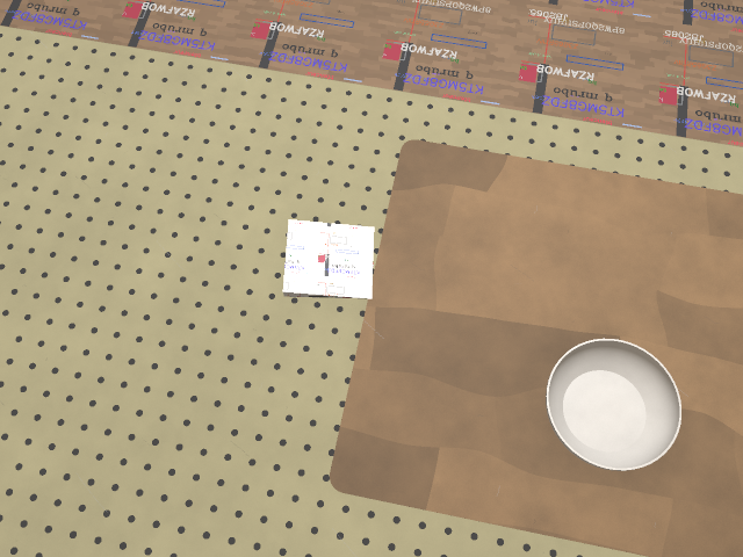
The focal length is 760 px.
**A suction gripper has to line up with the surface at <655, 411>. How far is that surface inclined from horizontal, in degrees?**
40

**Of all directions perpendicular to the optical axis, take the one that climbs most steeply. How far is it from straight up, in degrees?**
67

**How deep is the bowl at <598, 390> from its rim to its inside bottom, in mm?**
28

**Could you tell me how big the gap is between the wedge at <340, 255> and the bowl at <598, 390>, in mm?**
170

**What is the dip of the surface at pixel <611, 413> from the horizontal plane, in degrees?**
0

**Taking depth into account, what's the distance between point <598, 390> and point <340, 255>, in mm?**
256

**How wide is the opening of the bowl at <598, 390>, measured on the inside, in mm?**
106

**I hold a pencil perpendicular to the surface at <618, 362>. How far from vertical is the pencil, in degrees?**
43

